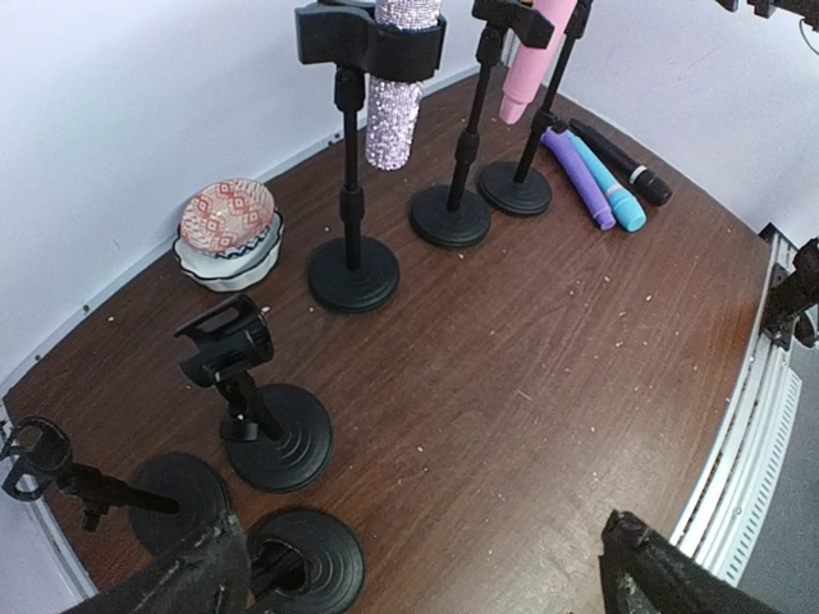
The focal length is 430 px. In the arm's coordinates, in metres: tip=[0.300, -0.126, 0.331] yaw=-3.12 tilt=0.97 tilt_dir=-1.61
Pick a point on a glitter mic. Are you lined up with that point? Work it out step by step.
Glitter mic: pixel (393, 108)
Spot straight below the gripper: (395, 550)
Gap right in the picture ≈ -0.017 m
Gap up in the picture ≈ 0.269 m
Picture right, in the arm's axes = (cos(yaw), sin(yaw)) = (cos(-3.12), sin(-3.12)) = (-1.000, -0.022)
Picture up, in the arm's axes = (-sin(yaw), cos(yaw)) = (0.022, -1.000)
Move = gap right · picture right + gap up · picture up = -0.017 · (-1.000, -0.022) + 0.269 · (0.022, -1.000) = (0.023, -0.269) m
Target = tip + move = (0.300, -0.126) + (0.023, -0.269) = (0.323, -0.395) m
Length of the move = √(0.023² + (-0.269)²) = 0.270 m
Lined up (within 0.02 m)? 0.270 ≥ 0.02, so no
